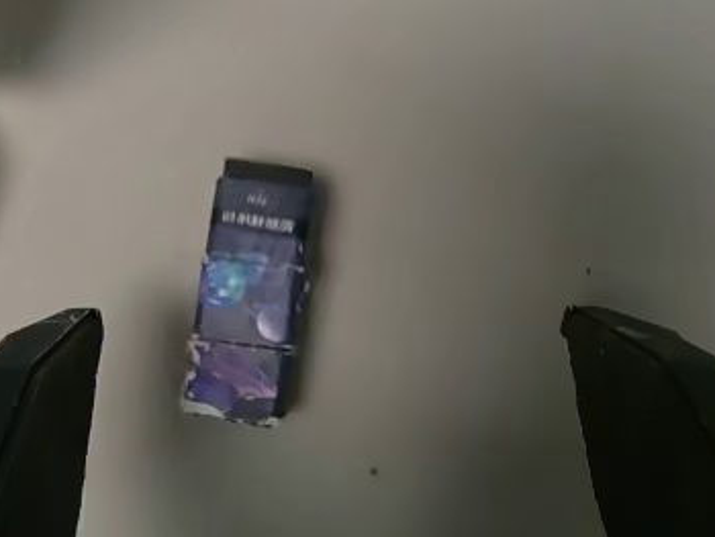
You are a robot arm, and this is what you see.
the tiny dark blue-grey block at (252, 295) depth value (centimeters) = 13
pixel (509, 374) depth value (centimeters) = 14
pixel (227, 78) depth value (centimeters) = 14
pixel (94, 239) depth value (centimeters) = 14
